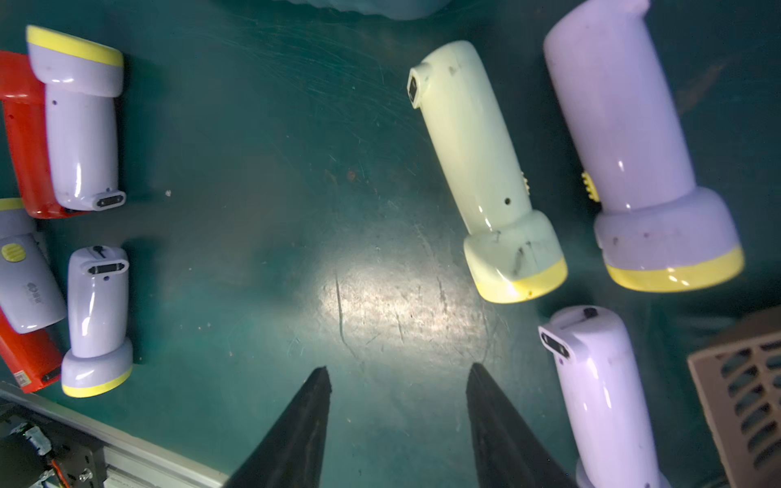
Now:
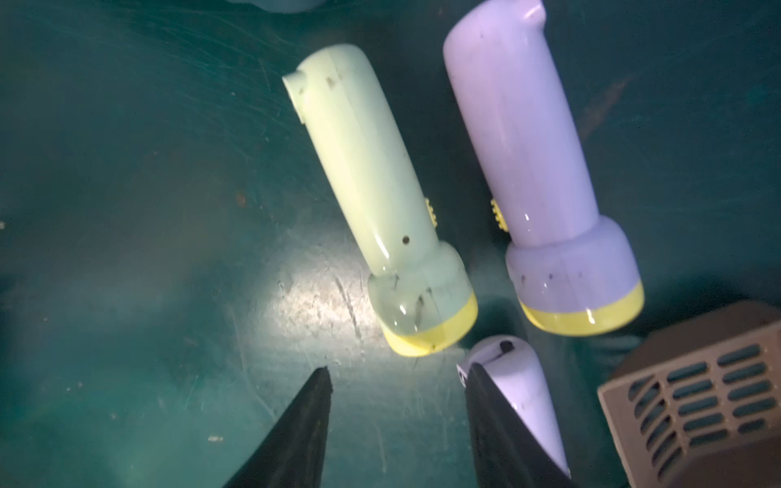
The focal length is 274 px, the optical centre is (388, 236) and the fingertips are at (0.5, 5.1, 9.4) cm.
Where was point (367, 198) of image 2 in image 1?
[472, 167]
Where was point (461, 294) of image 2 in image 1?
[555, 252]
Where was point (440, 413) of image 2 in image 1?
[516, 380]
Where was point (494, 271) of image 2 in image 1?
[579, 243]
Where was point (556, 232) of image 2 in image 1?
[650, 196]
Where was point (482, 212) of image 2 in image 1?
[569, 190]
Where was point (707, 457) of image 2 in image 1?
out of view
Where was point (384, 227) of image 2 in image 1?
[486, 191]
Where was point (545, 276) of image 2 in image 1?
[640, 235]
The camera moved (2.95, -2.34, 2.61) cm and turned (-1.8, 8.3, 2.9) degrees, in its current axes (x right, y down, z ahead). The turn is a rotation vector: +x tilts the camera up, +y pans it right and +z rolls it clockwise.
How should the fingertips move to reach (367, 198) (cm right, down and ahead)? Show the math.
Same point in image 1: (472, 167)
Lens distortion: small
With the camera's turn undone = (472, 167) rotated by (1.8, -8.3, -2.9) degrees = (427, 157)
Shift in x = 427 - 367 = 60 px
Pixels from centre = 427 - 388 = 39 px
Depth = (focal length * move right - pixels from centre * move ahead) / shift = (274 * 2.95 - 39 * 2.61) / 60 = (808.3 - 101.79) / 60 = 706.51 / 60 = 11.8 cm
Right of the camera = (x - centre x) * depth / focal length = (367 - 388) * 11.8 / 274 = -0.9 cm
Down from the camera = (y - centre y) * depth / focal length = (198 - 236) * 11.8 / 274 = -1.6 cm
From the fingertips = (right, down, depth) - fingertips = (-0.9, -1.6, 11.8) - (0.5, 5.1, 9.4) = (-1.4, -6.7, 2.4) cm
Between the fingers? no
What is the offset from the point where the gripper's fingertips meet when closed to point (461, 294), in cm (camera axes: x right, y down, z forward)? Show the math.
Same point in image 1: (555, 252)
Lens distortion: small
With the camera's turn undone = (555, 252) rotated by (1.8, -8.3, -2.9) degrees = (505, 236)
Shift in y = 236 - 294 = -58 px
Pixels from centre = 236 - 236 = 0 px
Depth = (focal length * move down - pixels from centre * move ahead) / shift = (274 * (-2.34) - 0 * 2.61) / (-58) = (-641.16 - 0) / (-58) = -641.16 / (-58) = 11.1 cm
Right of the camera ~ 3.0 cm
Down from the camera ~ 2.2 cm
From the fingertips = (right, down, depth) - fingertips = (3.0, 2.2, 11.1) - (0.5, 5.1, 9.4) = (2.5, -2.9, 1.7) cm
Between the fingers? no
